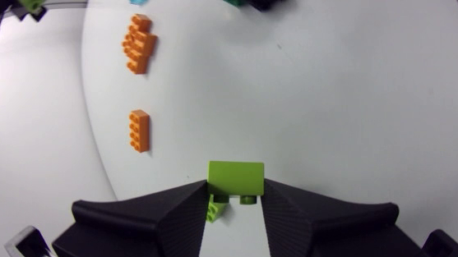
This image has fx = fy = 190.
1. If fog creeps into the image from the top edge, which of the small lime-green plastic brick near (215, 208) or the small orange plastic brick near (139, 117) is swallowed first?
the small orange plastic brick
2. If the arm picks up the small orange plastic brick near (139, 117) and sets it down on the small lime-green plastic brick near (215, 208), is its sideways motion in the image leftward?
no
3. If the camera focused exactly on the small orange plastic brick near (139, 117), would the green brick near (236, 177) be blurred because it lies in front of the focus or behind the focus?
in front of the focus
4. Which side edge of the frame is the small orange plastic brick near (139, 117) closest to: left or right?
left
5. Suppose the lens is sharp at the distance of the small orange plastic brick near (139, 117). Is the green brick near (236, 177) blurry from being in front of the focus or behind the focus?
in front of the focus
